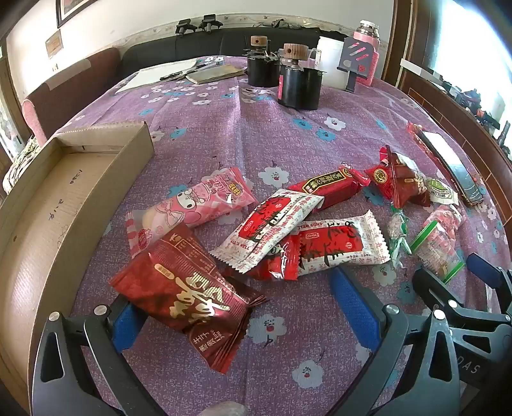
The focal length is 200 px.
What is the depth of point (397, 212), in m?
0.133
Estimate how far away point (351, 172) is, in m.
0.148
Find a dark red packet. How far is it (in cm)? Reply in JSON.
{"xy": [186, 294], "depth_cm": 8.1}
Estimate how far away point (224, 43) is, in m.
1.000
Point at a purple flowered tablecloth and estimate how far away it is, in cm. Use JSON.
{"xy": [256, 128], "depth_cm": 20.5}
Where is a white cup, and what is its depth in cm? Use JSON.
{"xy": [331, 64], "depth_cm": 27.2}
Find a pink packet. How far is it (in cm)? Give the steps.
Location: (198, 205)
Endpoints: (177, 193), (193, 228)
Apparent size = √((193 − 177)² + (228 − 193)²) = 38 px
True size ≈ 2.6 cm
Depth = focal length × true size / apparent size = 200 × 2.6 / 38 = 13.7 cm
